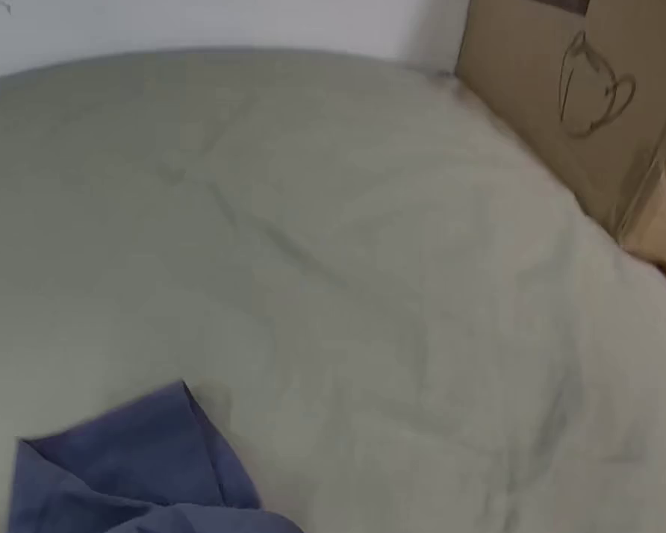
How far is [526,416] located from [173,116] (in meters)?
0.42

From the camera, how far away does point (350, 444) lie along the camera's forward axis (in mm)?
162

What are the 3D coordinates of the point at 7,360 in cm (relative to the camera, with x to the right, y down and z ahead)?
(-16.0, 3.7, 16.4)

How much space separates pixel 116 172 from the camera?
31.5 cm

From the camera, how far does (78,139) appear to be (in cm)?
37.2

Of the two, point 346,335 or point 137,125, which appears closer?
point 346,335

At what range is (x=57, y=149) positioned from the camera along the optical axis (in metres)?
0.35

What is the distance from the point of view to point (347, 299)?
0.754ft

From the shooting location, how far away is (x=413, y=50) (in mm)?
828

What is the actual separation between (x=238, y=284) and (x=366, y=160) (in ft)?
0.66

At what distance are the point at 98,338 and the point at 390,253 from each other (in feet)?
0.58

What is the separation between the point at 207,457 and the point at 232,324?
2.99 inches

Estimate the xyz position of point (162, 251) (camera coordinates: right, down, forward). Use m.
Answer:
(-0.100, -0.012, 0.241)

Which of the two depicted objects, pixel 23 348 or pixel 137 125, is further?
pixel 137 125

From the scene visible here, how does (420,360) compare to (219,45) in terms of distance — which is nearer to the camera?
(420,360)

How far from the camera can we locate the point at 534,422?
188mm

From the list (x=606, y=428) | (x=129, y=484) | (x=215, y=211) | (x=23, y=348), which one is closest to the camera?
(x=129, y=484)

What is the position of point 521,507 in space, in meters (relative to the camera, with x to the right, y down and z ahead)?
(0.086, 0.095, 0.152)

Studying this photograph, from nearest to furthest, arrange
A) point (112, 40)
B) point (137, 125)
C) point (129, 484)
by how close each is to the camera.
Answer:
point (129, 484), point (137, 125), point (112, 40)

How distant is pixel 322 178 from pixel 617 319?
0.24 metres

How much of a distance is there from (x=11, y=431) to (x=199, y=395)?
3.47 inches

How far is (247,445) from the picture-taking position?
6.06 inches

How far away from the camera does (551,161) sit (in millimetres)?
499
